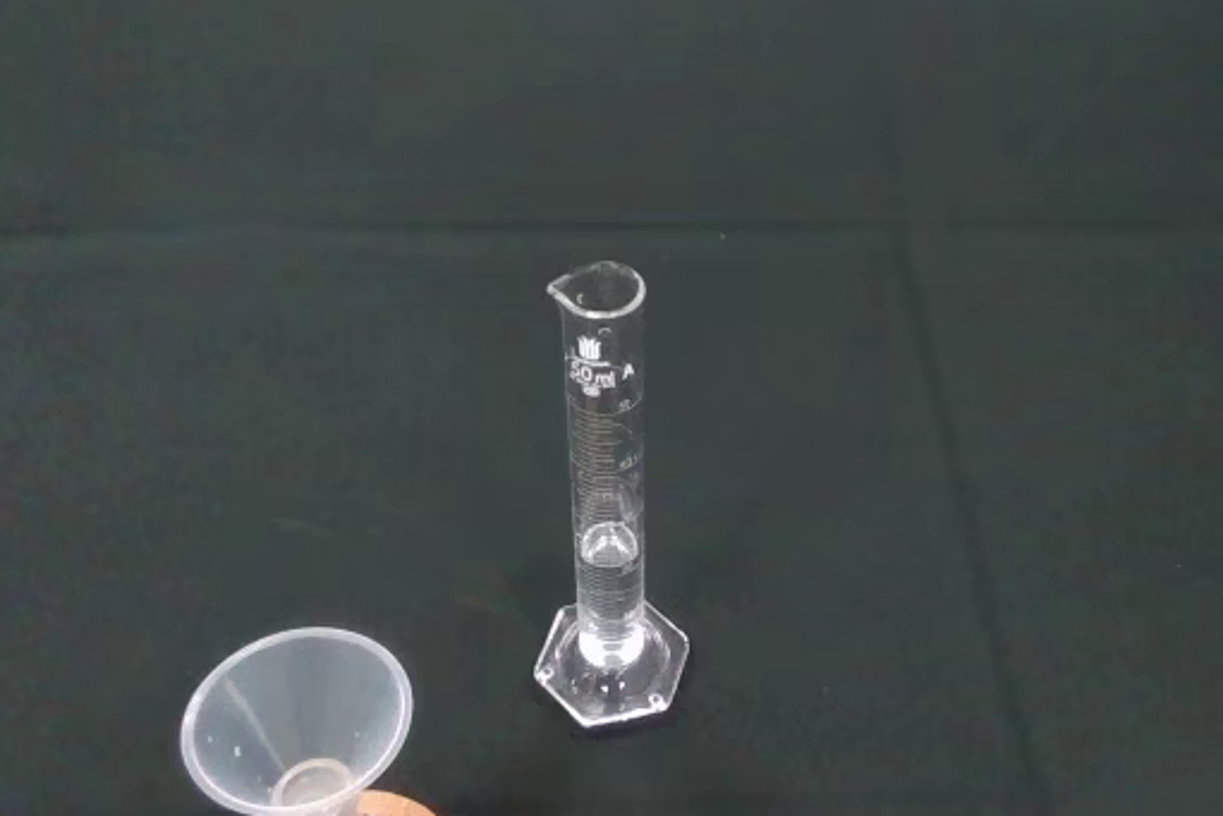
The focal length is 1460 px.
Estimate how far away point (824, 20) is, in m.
0.974
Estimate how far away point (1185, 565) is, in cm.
63.0
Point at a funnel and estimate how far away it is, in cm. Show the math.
Pixel: (293, 728)
Edges: (183, 745), (400, 745)
Span in the image = 400 − 183 = 217 px
True span ≈ 6.0 cm
Distance from the camera = focal length × true span ÷ span in the image = 1460 × 6.0 ÷ 217 = 40.4 cm
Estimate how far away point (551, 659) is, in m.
0.581
